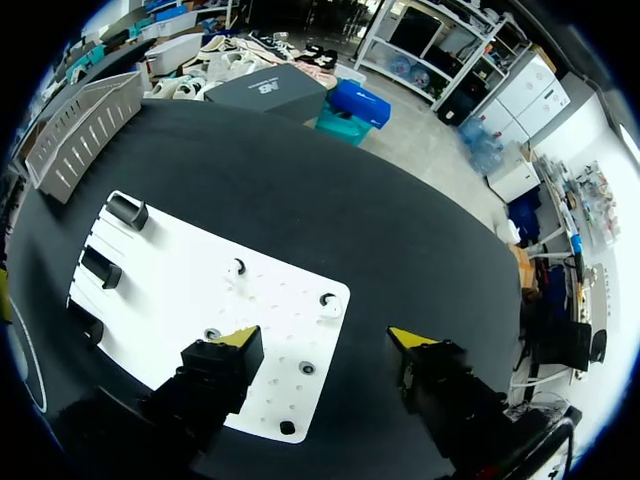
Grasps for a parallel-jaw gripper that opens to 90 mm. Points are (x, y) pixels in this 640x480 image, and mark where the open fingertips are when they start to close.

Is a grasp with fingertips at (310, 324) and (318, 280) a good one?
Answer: No

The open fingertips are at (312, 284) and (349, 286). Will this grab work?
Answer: No

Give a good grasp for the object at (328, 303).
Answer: [[329, 282], [329, 318]]

